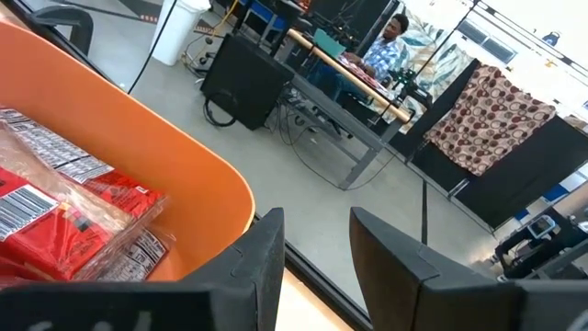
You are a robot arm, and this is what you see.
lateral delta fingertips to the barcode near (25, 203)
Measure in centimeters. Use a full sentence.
I need to move sideways to line up with the barcode near (25, 203), and the move is 17.7cm to the left.
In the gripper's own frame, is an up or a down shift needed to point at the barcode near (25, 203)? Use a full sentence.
For pointing at the barcode near (25, 203), the required vertical shift in the gripper's frame is down.
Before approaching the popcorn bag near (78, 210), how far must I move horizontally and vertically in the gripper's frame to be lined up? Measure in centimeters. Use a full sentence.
In the tool frame, pointing the fingers straight at the popcorn bag near (78, 210) calls for a shift of 15.6cm to the left and 4.2cm down.
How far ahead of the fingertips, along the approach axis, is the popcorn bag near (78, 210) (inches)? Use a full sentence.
Only counting the approach direction, the popcorn bag near (78, 210) is forward of the fingertip plane by 3.2in.
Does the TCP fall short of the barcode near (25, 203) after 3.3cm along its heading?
yes
